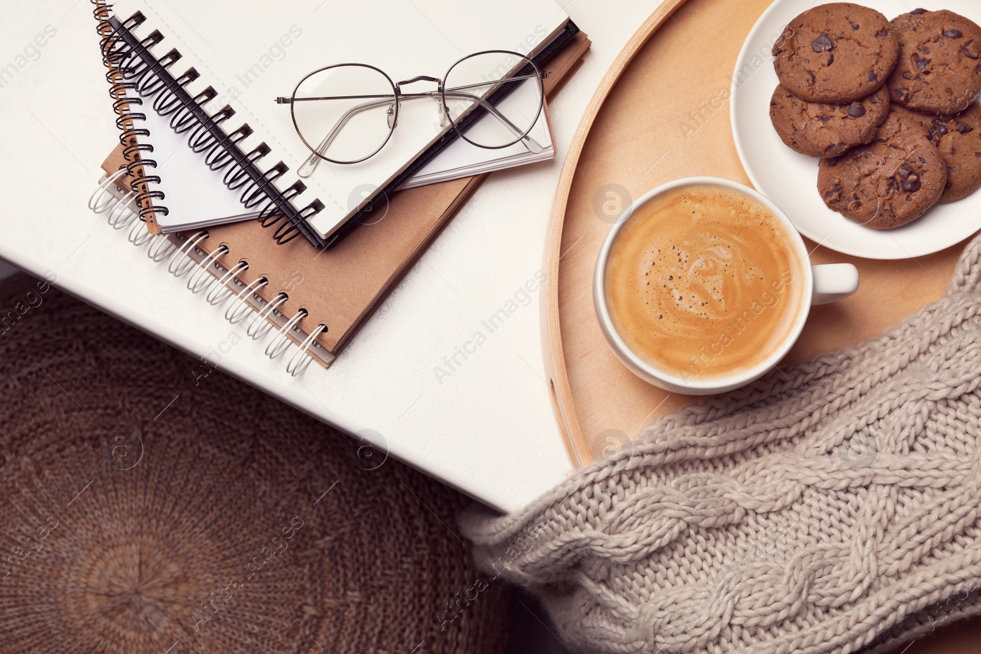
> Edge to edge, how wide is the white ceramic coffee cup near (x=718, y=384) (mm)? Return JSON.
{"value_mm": 101}
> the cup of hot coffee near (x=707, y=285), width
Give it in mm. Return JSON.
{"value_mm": 103}
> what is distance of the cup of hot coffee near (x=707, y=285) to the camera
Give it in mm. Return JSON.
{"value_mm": 448}
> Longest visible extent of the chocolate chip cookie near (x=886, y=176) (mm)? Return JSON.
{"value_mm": 62}
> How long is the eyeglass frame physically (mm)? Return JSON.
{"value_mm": 134}
